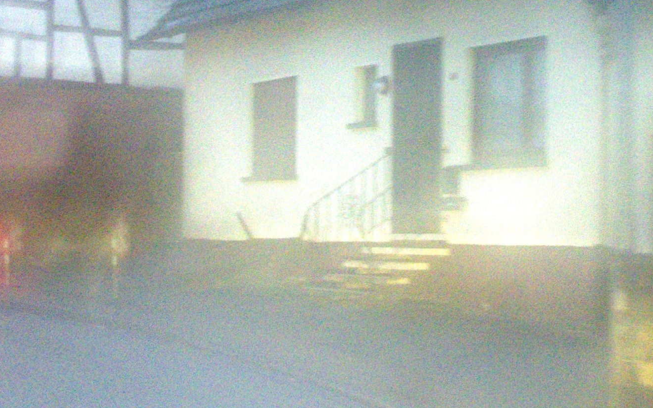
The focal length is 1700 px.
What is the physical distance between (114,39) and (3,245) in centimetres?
377

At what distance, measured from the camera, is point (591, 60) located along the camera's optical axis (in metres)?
17.3

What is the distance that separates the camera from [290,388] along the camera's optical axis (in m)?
12.1

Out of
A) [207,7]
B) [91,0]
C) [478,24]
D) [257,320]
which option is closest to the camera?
[257,320]

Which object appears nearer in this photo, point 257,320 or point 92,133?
point 257,320

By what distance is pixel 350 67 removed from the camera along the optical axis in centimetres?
2189

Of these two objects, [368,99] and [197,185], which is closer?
[368,99]

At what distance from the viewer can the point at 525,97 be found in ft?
62.4

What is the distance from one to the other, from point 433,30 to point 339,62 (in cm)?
237

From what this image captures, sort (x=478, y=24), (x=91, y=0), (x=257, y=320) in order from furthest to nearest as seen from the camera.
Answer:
1. (x=91, y=0)
2. (x=478, y=24)
3. (x=257, y=320)

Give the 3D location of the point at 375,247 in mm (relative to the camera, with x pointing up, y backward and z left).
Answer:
(-541, -21265, -610)

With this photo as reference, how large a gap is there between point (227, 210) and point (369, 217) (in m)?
4.45

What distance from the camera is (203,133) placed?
26.3m

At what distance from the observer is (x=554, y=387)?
491 inches

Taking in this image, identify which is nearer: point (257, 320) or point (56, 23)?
point (257, 320)

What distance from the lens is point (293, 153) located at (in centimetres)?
2378

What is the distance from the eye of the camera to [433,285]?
19506mm

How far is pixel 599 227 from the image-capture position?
17.2 metres

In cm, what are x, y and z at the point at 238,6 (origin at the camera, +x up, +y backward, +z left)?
(277, -2401, 125)

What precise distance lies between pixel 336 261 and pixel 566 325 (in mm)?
5203

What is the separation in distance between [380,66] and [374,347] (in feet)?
21.5

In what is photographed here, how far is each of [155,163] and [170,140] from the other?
455 millimetres

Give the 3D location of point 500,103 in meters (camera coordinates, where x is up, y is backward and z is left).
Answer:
(1.13, -19.30, -1.97)
